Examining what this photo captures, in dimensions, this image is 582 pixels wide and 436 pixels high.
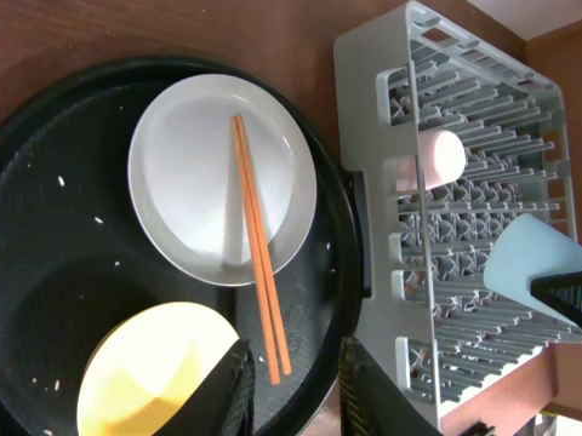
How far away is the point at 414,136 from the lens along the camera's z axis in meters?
0.401

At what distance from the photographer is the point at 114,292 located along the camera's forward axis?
0.301 m

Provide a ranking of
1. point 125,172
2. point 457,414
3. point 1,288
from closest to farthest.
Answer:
point 1,288, point 125,172, point 457,414

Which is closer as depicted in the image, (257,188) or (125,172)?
(125,172)

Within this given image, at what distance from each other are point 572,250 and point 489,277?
73 millimetres

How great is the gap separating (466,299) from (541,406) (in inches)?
15.64

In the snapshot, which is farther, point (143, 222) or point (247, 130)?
point (247, 130)

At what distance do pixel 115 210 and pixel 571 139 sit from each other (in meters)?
0.900

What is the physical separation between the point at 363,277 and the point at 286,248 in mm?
112

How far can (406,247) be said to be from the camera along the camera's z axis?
1.388 ft

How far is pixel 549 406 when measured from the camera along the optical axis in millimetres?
855

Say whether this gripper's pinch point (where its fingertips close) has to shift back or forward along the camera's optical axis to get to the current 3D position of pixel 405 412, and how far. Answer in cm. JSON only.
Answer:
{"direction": "back", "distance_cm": 3.5}

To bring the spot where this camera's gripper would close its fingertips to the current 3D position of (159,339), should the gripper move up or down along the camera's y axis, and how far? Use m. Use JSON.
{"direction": "down", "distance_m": 0.051}

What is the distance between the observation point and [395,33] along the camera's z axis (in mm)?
416

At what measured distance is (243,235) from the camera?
373mm

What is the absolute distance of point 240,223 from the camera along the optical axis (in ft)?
1.222

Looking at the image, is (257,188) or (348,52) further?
(348,52)

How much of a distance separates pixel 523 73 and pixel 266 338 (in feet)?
1.910

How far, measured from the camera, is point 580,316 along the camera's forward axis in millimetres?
291

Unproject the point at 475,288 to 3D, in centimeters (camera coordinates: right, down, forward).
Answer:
(26.9, 10.3, 56.2)

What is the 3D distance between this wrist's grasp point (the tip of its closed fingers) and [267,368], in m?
0.306

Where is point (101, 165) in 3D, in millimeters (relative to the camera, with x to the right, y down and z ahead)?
(-145, -40, 303)

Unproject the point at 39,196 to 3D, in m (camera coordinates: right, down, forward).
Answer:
(-0.175, -0.015, 0.276)

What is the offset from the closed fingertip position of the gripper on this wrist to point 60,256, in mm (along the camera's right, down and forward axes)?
(-165, -7, 185)

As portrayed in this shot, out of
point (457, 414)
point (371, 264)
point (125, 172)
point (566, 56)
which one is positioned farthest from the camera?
point (566, 56)

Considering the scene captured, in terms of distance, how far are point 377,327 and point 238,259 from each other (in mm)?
179

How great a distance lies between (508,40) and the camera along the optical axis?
0.825 meters
